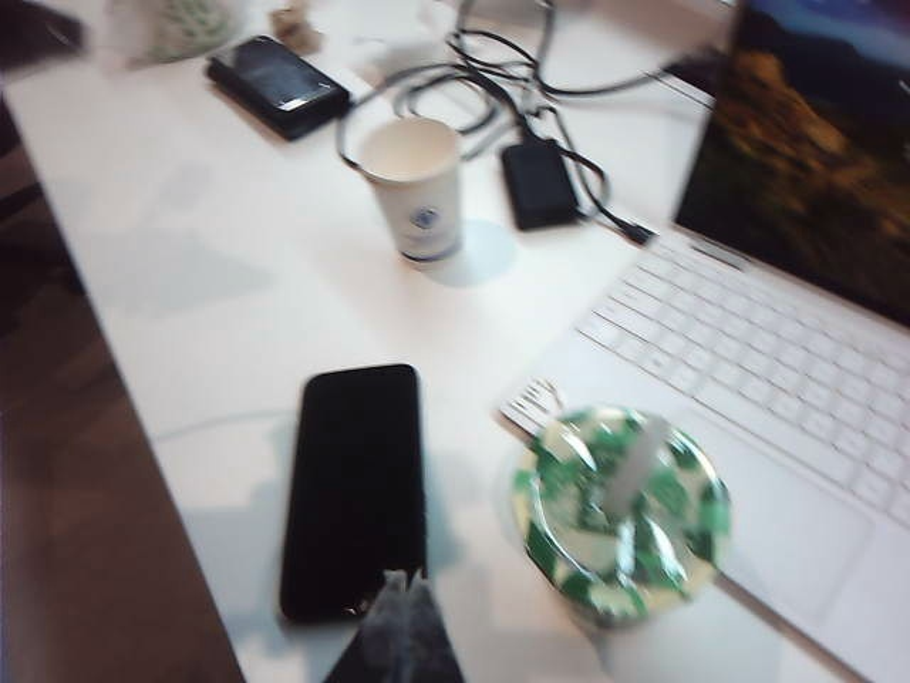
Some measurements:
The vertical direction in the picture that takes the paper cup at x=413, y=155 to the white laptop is down.
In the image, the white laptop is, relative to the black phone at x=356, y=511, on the right.
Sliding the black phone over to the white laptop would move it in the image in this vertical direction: up.
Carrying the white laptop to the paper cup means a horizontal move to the left in the frame.
